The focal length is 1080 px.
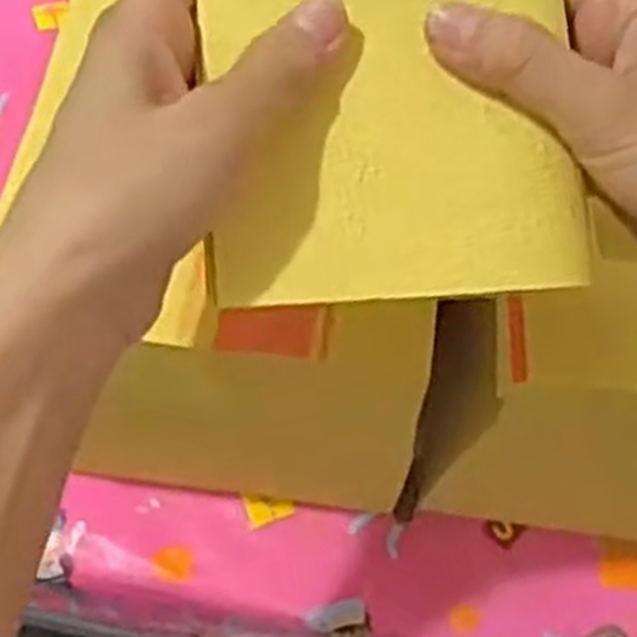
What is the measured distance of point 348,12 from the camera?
309mm

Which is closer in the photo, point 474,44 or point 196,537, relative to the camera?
point 474,44

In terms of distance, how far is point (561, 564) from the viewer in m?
0.479

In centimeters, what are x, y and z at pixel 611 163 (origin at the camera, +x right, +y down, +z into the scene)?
(8.0, -4.2, 29.2)

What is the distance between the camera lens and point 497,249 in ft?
0.998

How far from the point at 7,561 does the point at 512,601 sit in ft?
0.838

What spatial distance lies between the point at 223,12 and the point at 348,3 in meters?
0.037

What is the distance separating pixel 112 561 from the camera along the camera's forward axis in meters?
0.480

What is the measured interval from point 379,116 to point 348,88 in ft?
0.039

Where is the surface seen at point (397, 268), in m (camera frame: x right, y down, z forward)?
(0.022, -0.014, 0.304)

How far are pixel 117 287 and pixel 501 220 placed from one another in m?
0.110

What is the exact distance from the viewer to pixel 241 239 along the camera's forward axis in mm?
296

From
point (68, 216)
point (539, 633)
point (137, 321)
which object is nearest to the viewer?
point (68, 216)

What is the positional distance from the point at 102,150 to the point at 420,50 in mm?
100

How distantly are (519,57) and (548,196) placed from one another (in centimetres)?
4.1

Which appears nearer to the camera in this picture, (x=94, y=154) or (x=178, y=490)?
(x=94, y=154)

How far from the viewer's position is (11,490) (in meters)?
0.274

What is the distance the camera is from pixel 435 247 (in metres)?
0.304

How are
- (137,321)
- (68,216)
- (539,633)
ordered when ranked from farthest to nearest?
1. (539,633)
2. (137,321)
3. (68,216)

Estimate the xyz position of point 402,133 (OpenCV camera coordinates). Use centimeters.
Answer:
(2.4, -5.3, 30.7)

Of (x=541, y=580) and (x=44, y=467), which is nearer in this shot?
(x=44, y=467)

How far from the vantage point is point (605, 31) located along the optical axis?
0.315m

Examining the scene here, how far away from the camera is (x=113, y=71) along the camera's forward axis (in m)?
0.277
